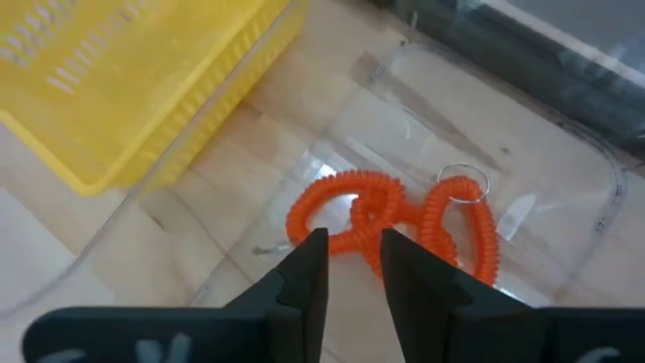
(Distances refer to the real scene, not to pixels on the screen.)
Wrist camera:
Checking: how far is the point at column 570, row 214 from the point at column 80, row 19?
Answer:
Close to 28.4 cm.
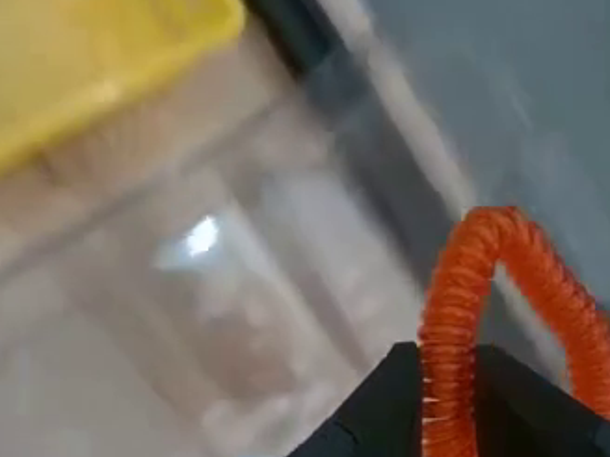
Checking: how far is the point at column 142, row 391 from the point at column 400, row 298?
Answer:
Close to 10.6 cm.
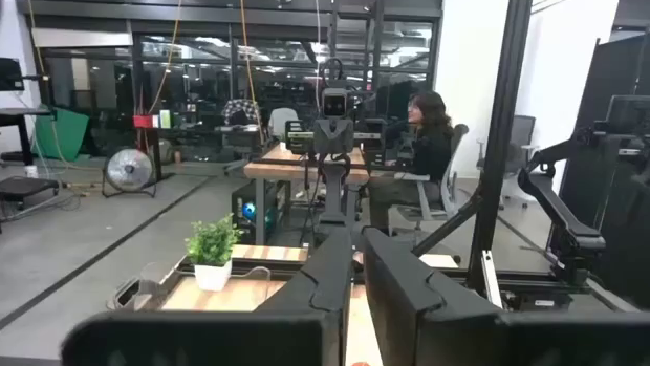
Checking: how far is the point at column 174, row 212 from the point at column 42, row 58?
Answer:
Close to 269.0 cm.
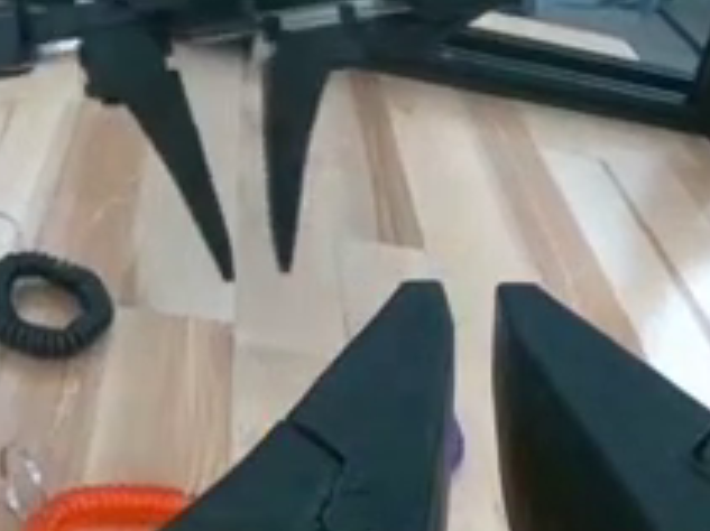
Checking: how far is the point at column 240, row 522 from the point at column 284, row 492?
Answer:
Close to 0.4 cm.
